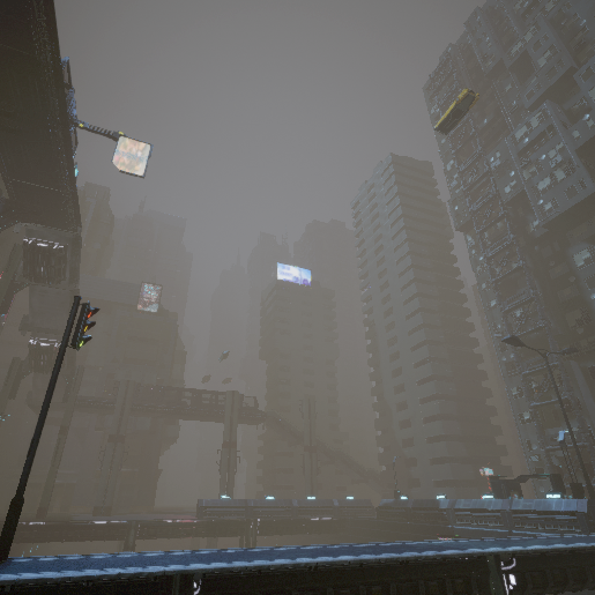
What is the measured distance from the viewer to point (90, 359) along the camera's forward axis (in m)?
70.1

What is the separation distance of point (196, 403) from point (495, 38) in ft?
245

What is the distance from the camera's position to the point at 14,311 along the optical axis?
76.5m

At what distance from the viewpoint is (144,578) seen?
10.9m

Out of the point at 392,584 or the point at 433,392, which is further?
the point at 433,392

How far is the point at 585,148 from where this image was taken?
42.1 metres

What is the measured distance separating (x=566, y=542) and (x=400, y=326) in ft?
165

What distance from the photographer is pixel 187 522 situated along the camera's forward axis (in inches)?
1617

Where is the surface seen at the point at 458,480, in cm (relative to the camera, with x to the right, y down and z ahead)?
(2305, 2643, 5361)

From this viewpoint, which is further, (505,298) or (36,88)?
(505,298)

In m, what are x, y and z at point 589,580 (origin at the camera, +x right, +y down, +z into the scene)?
(13.71, 13.36, 17.63)

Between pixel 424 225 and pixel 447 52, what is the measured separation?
98.5 ft

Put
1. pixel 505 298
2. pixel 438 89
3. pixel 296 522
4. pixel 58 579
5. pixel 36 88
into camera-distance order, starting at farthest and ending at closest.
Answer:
pixel 438 89
pixel 505 298
pixel 296 522
pixel 36 88
pixel 58 579

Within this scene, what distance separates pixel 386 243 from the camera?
7812 cm

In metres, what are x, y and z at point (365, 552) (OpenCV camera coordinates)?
(2.73, 10.33, 14.77)

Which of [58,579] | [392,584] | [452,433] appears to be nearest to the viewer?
[58,579]

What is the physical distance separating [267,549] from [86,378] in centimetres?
6556

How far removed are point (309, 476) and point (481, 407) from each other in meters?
29.9

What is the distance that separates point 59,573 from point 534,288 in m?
49.0

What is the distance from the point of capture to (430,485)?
55.1 meters

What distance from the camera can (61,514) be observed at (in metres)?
50.5

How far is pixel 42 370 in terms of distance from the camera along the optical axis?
45156 mm

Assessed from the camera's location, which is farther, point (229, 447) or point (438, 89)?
point (438, 89)
